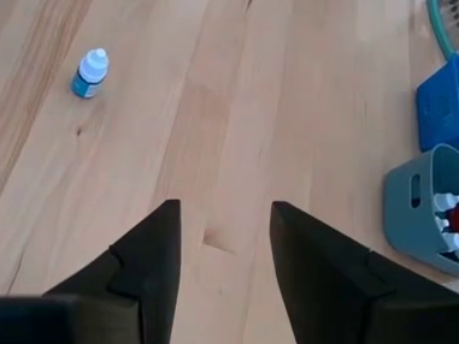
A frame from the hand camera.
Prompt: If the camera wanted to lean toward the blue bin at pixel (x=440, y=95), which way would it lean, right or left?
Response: right

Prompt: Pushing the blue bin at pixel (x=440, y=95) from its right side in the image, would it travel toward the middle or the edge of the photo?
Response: the middle

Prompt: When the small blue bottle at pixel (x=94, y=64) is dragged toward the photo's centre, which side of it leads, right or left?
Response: right

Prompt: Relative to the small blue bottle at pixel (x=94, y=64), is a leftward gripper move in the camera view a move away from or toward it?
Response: toward

